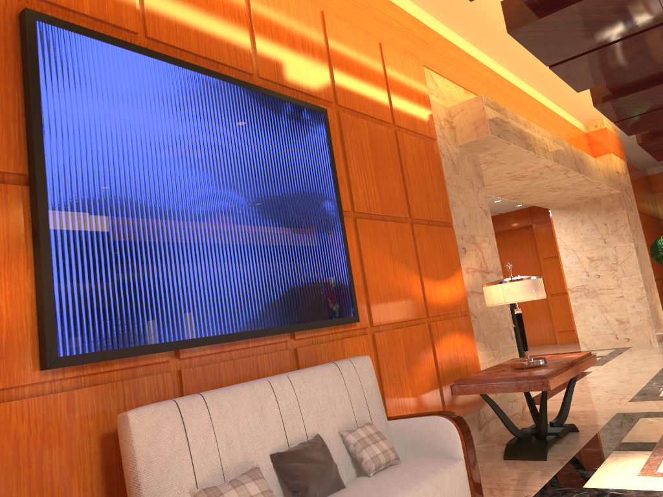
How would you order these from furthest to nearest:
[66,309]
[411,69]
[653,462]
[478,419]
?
[411,69], [478,419], [653,462], [66,309]

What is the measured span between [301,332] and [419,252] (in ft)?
5.35

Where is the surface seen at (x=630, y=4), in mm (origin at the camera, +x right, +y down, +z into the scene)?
(2387, -1764, 4584)

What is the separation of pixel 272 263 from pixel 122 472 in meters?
1.28

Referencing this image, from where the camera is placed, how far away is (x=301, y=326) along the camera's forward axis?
322cm

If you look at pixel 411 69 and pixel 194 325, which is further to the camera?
pixel 411 69

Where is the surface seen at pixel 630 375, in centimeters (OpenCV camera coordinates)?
(368, 184, 706)

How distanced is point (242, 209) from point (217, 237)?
255 millimetres

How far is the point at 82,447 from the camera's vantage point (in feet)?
7.16

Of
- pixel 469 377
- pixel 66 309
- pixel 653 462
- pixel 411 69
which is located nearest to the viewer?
pixel 66 309

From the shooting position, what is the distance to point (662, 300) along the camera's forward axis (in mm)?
13325

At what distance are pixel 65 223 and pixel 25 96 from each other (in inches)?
21.1

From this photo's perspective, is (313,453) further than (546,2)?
No

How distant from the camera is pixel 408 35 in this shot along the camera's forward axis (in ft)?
17.9

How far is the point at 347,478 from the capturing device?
9.18 ft

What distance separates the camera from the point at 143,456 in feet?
6.84

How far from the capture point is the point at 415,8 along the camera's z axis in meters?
5.80

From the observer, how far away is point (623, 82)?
6628 mm

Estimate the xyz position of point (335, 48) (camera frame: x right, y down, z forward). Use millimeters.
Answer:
(27, -1322, 4289)

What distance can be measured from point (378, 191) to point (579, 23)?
2.28 meters

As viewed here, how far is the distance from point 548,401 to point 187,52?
518 centimetres

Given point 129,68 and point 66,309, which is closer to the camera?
point 66,309

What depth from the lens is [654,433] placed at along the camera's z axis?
4.25m
